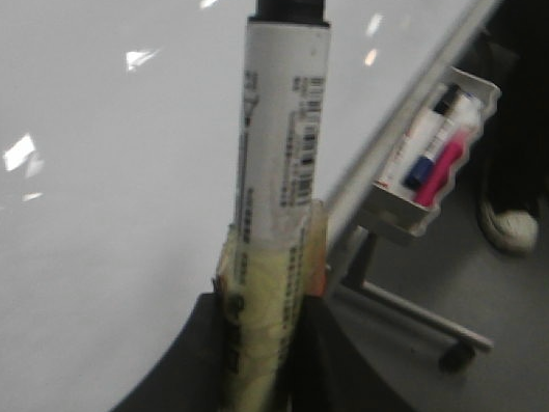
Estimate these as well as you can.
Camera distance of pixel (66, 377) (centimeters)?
17.1 cm
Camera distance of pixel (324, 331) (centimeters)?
9.6 cm
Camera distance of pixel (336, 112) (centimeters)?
25.7 cm
